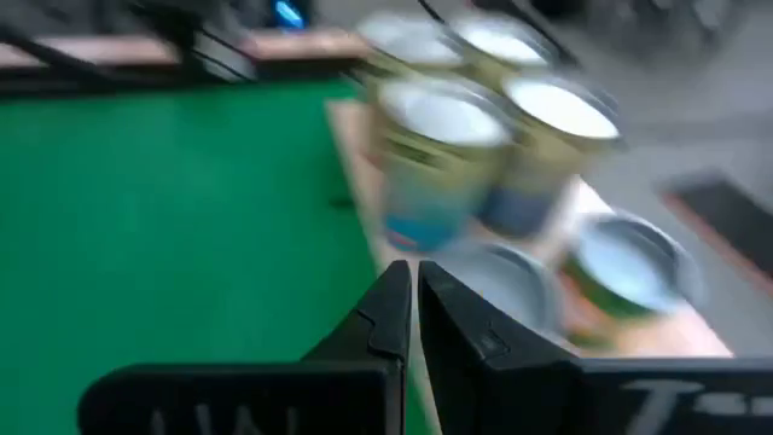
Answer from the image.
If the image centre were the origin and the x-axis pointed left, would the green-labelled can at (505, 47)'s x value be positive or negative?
negative
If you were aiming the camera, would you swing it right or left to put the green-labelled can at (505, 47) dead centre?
right
